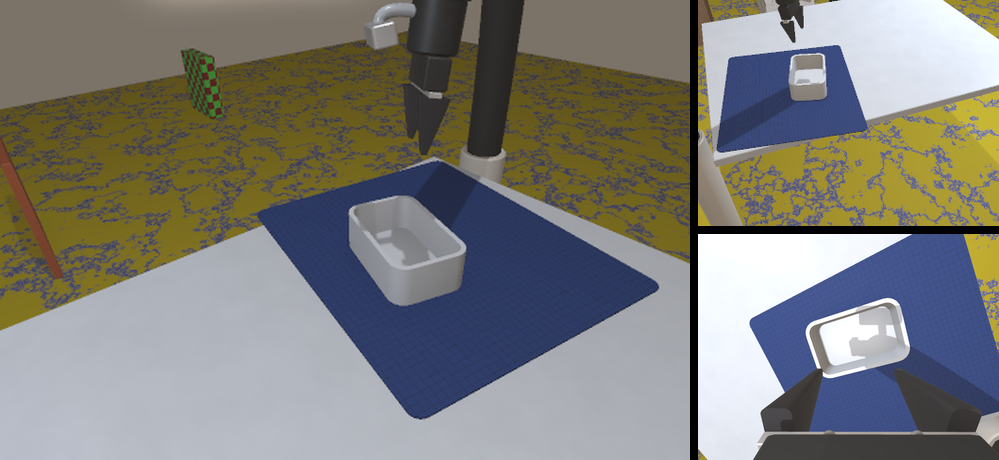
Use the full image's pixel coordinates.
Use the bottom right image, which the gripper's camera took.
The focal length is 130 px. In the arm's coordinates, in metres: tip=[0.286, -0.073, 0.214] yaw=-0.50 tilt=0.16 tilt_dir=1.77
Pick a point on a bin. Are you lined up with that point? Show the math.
Bin: pixel (858, 338)
Where the gripper would land: (860, 343)
Error right in the image ≈ -0.004 m
Error up in the image ≈ 0.011 m
Image right, in the arm's axes = (cos(yaw), sin(yaw)) = (cos(-0.50), sin(-0.50)) = (0.878, -0.479)
Image up, in the arm's axes = (-sin(yaw), cos(yaw)) = (0.479, 0.878)
Move = error right × image right + error up × image up = -0.004 × (0.878, -0.479) + 0.011 × (0.479, 0.878) = (0.002, 0.012) m
Target = tip + move = (0.286, -0.073) + (0.002, 0.012) = (0.288, -0.061) m
Distance to move = √(0.002² + 0.012²) = 0.012 m
Lined up (within 0.02 m)? 0.012 < 0.02, so yes
